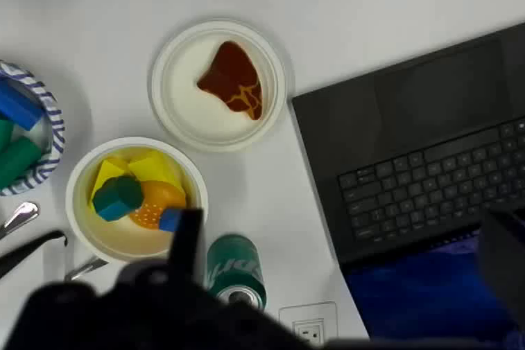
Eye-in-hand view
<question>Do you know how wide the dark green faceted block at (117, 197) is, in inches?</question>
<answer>About 2.2in.</answer>
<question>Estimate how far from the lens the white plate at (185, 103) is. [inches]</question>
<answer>The white plate at (185, 103) sits about 23.3in away.</answer>
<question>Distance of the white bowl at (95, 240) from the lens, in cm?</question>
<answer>I'd estimate 58.5cm.</answer>
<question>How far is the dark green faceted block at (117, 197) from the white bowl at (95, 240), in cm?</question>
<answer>Close to 7.3cm.</answer>
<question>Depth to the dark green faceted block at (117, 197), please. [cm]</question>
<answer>About 54.6cm from the camera.</answer>
